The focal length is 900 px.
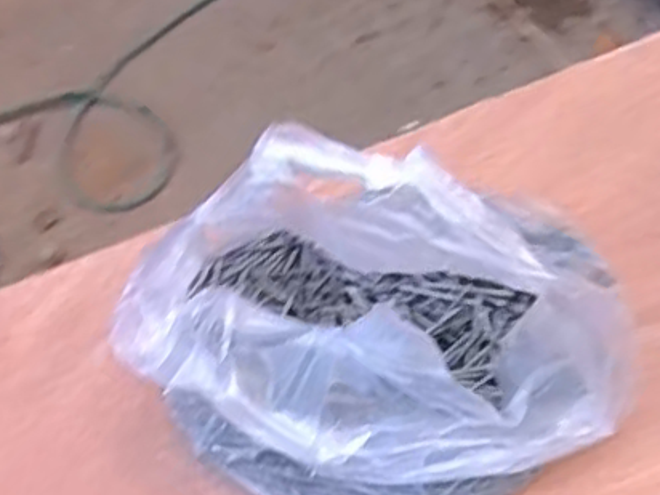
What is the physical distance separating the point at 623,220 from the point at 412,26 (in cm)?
139.9

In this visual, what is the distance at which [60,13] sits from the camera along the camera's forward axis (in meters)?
1.950

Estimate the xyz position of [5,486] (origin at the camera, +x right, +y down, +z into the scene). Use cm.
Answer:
(-18.7, 13.8, 50.7)

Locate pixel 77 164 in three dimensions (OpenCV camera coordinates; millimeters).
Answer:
(-486, -159, 1741)

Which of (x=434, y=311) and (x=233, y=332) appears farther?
(x=434, y=311)

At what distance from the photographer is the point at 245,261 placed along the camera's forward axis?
1.824 feet

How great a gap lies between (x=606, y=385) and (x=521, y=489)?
0.082 m

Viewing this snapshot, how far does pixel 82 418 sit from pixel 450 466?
0.223 metres

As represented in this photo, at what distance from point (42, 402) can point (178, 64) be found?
133.4 cm

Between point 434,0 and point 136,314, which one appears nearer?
point 136,314

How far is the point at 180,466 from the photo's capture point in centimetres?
50.0

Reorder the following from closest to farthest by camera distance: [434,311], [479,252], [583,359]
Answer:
1. [479,252]
2. [583,359]
3. [434,311]

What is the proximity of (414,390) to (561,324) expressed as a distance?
0.261 ft

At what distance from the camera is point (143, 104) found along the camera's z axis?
1764 millimetres

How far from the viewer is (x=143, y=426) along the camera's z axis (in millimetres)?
517

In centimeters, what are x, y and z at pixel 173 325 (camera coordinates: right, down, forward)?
(-8.0, 4.0, 45.7)

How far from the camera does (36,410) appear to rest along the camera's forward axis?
0.530 m

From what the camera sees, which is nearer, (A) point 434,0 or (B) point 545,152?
(B) point 545,152

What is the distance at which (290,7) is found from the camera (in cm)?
189.5

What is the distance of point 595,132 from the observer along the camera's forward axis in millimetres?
598

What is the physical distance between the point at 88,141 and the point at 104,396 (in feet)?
4.274

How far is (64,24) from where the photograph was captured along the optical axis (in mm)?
1931

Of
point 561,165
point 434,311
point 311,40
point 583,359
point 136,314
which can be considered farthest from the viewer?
point 311,40
